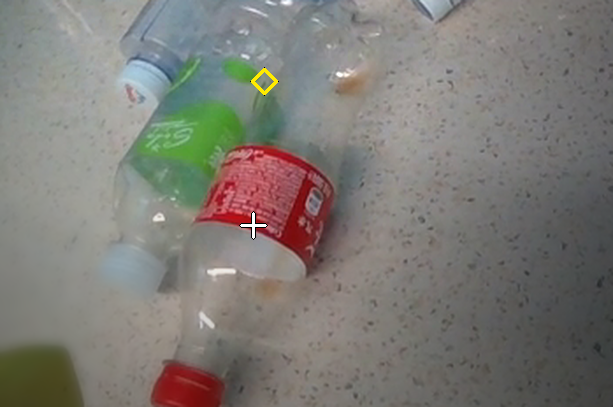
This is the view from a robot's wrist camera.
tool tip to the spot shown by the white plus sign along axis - 0.20 m.
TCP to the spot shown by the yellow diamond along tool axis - 0.31 m.
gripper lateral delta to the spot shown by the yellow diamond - 0.09 m left.
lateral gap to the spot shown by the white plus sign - 0.07 m left.
